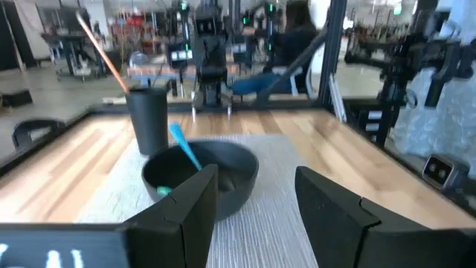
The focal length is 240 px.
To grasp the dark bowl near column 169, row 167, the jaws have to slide left.
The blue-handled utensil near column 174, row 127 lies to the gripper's left.
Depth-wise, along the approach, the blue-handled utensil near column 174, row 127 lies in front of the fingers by 267 millimeters.
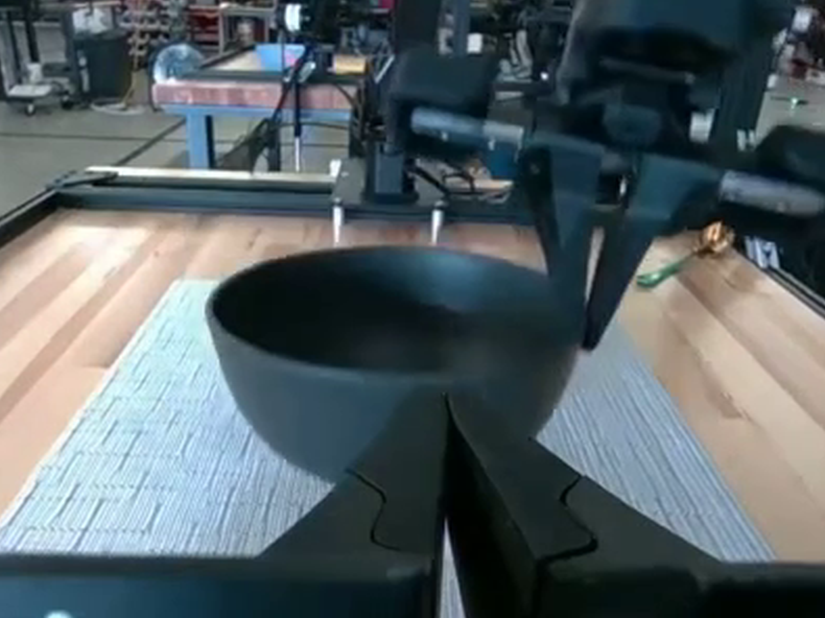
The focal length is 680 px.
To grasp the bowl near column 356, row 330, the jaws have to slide left.
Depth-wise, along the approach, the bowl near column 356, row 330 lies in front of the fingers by 195 millimeters.
